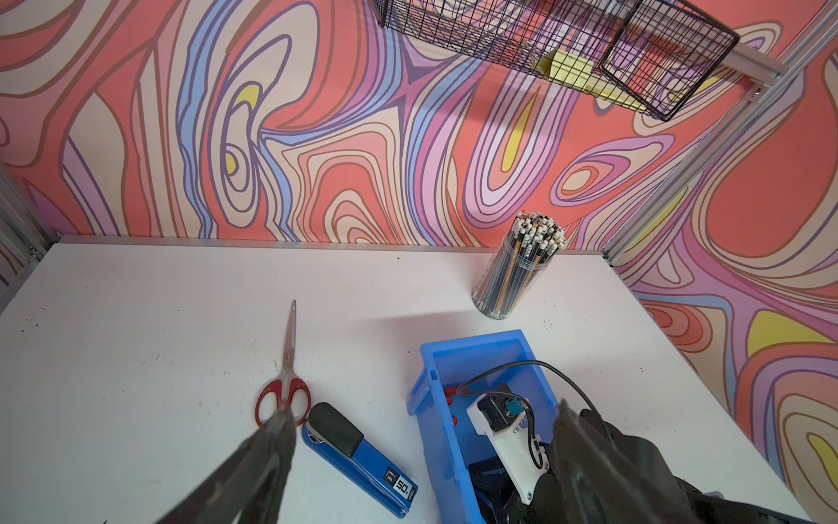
nearest to cam (the scissors blade|the blue stapler):
blue stapler
the blue stapler tip-to-tip length (cm):
14
